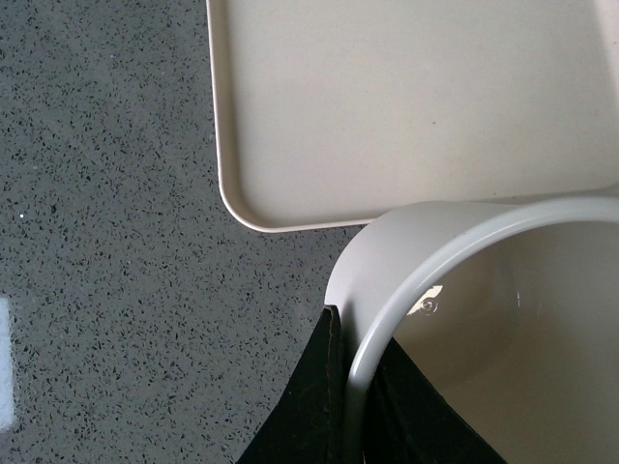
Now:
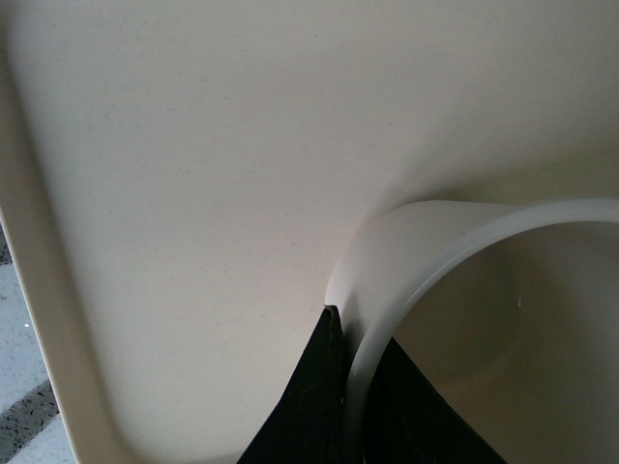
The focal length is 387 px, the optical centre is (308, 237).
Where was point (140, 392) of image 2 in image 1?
[262, 166]
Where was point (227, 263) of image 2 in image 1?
[327, 96]
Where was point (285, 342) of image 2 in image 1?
[356, 146]
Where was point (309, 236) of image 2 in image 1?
[376, 88]
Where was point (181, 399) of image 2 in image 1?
[287, 174]
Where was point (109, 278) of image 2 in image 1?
[256, 96]
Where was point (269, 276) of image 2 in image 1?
[351, 107]
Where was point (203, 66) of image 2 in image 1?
out of view
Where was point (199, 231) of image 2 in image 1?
[313, 77]
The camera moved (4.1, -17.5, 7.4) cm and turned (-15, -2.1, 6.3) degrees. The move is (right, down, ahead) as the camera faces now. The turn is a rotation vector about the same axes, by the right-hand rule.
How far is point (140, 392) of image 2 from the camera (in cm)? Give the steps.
In image 1: (262, 166)
Lens distortion: small
With the camera's turn undone = (262, 166) rotated by (15, 2.1, -6.3) degrees = (259, 59)
Disparity in y = 59 - 392 = -333 px
Pixels from centre = 59 - 237 = -178 px
Depth = (focal length × move down - pixels from centre × move ahead) / disparity = (387 × (-17.5) - (-178) × 7.4) / (-333) = (-6772.5 - (-1317.2)) / (-333) = -5455.3 / (-333) = 16.4 cm
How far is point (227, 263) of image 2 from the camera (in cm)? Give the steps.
In image 1: (327, 96)
Lens distortion: small
With the camera's turn undone = (327, 96) rotated by (15, 2.1, -6.3) degrees = (321, -37)
Disparity in y = -37 - 263 = -300 px
Pixels from centre = -37 - 237 = -274 px
Depth = (focal length × move down - pixels from centre × move ahead) / disparity = (387 × (-17.5) - (-274) × 7.4) / (-300) = (-6772.5 - (-2027.6)) / (-300) = -4744.9 / (-300) = 15.8 cm
